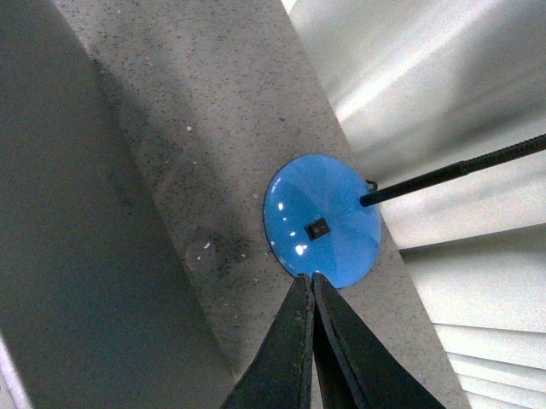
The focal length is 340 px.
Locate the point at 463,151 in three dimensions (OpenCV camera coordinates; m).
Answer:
(0.196, -0.059, 0.348)

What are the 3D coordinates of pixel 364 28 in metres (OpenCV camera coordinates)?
(0.100, -0.198, 0.369)

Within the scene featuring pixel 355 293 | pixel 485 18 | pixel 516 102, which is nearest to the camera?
pixel 485 18

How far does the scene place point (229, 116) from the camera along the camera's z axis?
0.333 meters

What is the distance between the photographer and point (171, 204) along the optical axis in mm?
284

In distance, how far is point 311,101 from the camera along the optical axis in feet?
1.286

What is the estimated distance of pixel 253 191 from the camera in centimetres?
32.5

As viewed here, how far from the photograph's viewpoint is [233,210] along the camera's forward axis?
1.016ft

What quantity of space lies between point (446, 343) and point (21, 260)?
423mm

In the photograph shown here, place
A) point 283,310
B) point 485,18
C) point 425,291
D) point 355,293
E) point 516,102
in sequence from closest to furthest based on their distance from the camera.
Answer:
point 283,310, point 485,18, point 516,102, point 355,293, point 425,291

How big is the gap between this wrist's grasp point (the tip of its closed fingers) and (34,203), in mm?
91

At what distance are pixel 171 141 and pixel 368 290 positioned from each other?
0.248 m

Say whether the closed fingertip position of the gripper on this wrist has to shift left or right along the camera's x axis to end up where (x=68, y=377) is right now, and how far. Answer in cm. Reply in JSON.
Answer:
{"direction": "left", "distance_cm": 6.3}

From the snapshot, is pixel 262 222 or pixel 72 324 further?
pixel 262 222

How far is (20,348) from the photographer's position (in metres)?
0.080

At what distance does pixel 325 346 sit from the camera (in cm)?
7.9

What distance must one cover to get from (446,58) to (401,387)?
301mm

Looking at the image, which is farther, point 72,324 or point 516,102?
point 516,102

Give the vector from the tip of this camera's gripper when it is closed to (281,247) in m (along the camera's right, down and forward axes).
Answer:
(-0.001, 0.013, 0.210)

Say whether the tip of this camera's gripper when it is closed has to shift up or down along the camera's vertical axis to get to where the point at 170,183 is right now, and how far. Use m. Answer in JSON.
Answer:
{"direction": "up", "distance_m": 0.044}

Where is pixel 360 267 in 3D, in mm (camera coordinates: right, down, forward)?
(88, 60, 343)

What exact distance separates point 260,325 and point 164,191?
0.142m

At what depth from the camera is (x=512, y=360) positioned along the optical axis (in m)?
0.324

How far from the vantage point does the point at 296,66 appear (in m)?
0.395

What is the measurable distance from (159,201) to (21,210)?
0.179 meters

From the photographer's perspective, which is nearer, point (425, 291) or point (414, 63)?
point (414, 63)

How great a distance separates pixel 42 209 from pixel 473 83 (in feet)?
1.074
